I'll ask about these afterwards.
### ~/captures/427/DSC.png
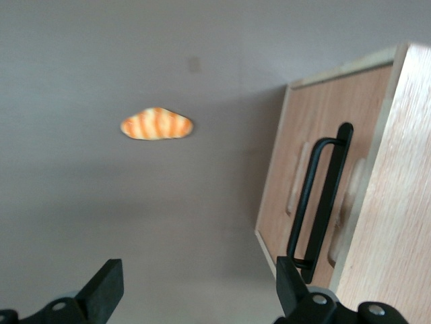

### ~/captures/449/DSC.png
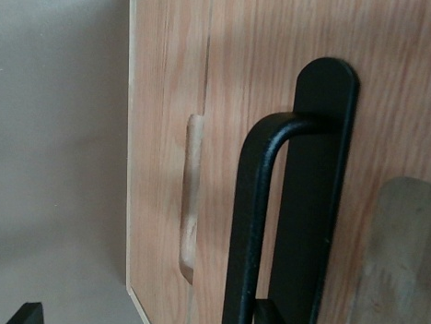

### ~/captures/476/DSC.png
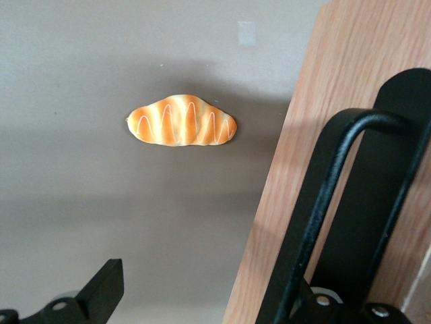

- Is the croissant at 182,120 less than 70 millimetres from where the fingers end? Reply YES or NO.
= NO.
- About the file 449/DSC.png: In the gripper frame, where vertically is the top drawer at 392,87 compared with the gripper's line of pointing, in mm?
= up 88
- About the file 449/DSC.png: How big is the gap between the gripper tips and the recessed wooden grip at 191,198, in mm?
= 109
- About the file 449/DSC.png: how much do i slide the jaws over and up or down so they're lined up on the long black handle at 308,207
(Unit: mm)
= right 69 and up 41
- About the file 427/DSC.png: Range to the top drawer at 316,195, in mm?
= 350
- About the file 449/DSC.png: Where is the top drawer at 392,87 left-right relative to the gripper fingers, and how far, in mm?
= right 85
